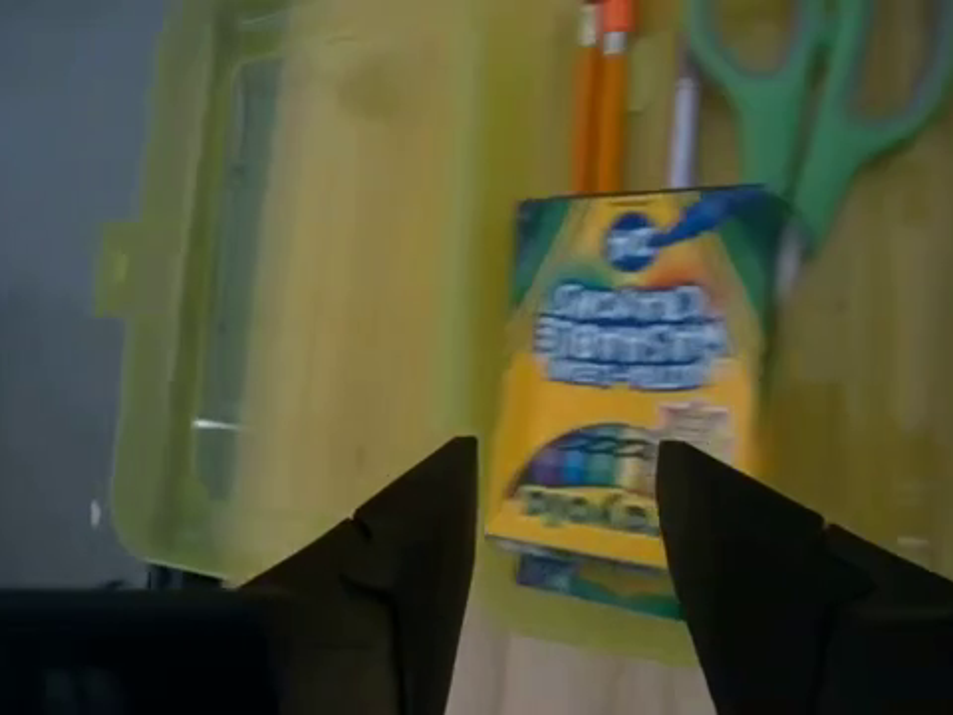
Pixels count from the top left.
**Switching this landscape shot to portrait by rotating it 90 degrees to the left, is the green-handled scissors near (854,138) below or above the orange pencil near (584,62)?**
above

**For someone facing the camera, would it be right to tell them the green-handled scissors near (854,138) is on their left compared to the orange pencil near (584,62)?**
yes

